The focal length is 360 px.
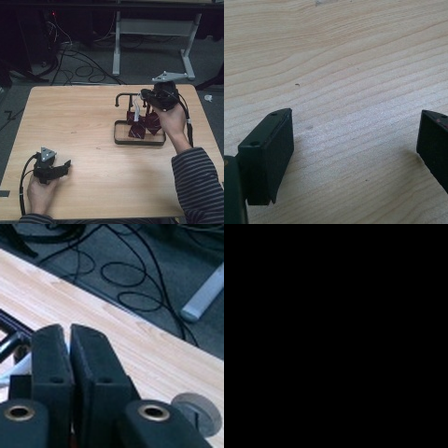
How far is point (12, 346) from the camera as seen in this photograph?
0.136 meters

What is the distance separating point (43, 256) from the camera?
1551mm

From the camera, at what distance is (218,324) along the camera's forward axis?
4.819 ft

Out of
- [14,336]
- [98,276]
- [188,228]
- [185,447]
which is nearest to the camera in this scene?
[185,447]

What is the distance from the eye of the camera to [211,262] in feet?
5.716

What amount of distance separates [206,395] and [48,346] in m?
0.322

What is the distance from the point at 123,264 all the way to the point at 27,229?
46.3 centimetres

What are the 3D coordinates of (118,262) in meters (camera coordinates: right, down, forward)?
(0.021, -0.318, 1.618)

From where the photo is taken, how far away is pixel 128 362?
0.400m

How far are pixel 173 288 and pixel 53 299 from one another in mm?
1180

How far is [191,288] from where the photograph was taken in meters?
1.593

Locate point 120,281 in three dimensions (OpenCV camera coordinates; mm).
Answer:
(27, -226, 1540)

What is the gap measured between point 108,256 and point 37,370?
1594 millimetres

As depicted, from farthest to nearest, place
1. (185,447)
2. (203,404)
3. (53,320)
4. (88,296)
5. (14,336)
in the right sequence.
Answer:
1. (88,296)
2. (53,320)
3. (203,404)
4. (14,336)
5. (185,447)

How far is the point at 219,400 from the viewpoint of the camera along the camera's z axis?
1.289 feet

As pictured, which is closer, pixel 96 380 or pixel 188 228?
pixel 96 380

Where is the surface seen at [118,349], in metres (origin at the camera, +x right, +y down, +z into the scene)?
(0.005, 0.015, 0.411)

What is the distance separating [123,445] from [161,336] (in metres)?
0.368

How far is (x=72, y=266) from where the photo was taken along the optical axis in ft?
5.061

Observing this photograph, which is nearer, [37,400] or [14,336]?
[37,400]

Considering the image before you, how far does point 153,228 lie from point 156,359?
1.558 metres

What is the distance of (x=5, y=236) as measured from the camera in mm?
1469
